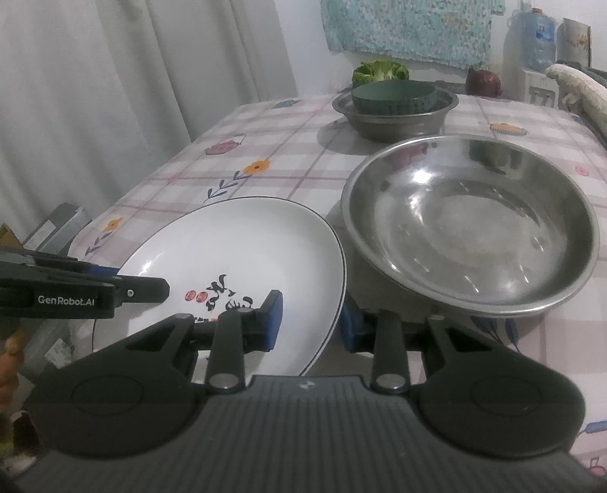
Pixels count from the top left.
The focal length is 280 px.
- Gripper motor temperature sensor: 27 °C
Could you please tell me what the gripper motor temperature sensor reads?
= The gripper motor temperature sensor reads 27 °C.
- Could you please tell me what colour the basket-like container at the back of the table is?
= The basket-like container is green.
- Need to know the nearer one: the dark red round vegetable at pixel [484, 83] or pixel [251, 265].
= pixel [251, 265]
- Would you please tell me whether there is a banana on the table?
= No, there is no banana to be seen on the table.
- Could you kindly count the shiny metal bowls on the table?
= There are two shiny metal bowls on the table.
